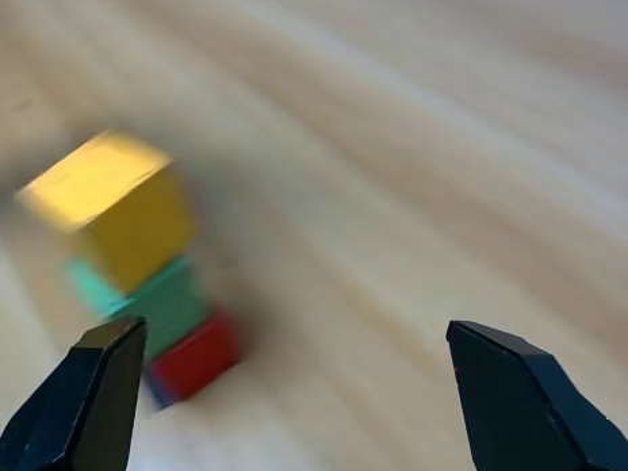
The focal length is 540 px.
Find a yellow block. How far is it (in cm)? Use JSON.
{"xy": [114, 196], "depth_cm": 18.8}
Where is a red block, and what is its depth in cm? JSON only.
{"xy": [192, 364], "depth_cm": 25.4}
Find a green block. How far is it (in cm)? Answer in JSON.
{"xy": [171, 303], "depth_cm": 22.5}
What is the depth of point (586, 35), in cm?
39.6
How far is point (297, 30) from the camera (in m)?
0.48
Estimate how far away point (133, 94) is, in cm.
45.7
